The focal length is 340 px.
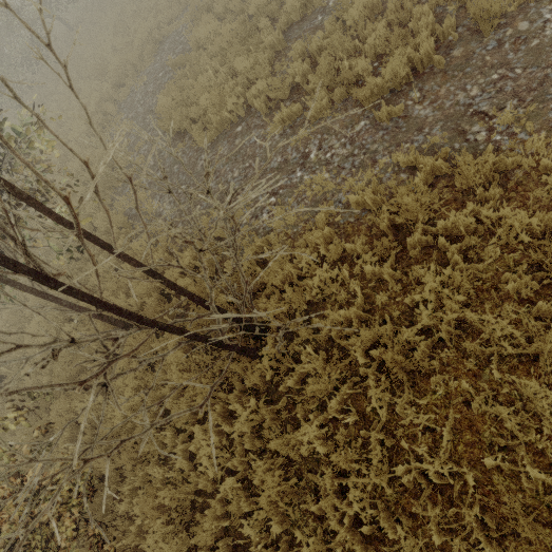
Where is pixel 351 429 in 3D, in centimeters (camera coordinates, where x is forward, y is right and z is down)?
(439, 102, 205)

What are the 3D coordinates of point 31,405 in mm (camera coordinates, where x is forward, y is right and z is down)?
(8458, -6069, 3250)

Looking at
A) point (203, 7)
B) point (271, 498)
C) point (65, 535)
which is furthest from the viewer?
point (203, 7)

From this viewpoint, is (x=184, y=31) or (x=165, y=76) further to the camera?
(x=184, y=31)

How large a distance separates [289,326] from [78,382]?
10.4 feet

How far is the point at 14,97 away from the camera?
276cm

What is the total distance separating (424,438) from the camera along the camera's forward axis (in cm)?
390

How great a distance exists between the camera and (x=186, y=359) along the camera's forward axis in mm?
6141

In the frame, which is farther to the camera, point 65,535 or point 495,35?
point 495,35

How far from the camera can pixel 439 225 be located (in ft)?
15.3

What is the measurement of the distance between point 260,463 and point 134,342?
140 inches

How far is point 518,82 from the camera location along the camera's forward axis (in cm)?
517

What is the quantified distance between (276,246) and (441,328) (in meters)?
3.35

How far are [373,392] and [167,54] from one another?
15.5 meters

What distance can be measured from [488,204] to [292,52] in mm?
6442

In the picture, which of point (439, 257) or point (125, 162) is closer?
point (439, 257)

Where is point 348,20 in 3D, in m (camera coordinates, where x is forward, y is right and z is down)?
(7.32, 1.55, -5.35)

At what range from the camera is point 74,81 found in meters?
19.0

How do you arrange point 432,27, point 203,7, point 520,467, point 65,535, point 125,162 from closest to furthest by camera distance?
point 520,467 < point 65,535 < point 432,27 < point 125,162 < point 203,7

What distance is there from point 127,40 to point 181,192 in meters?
12.1

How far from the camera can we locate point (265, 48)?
9.74m

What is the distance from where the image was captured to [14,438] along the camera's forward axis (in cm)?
806

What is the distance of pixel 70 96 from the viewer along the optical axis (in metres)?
19.2
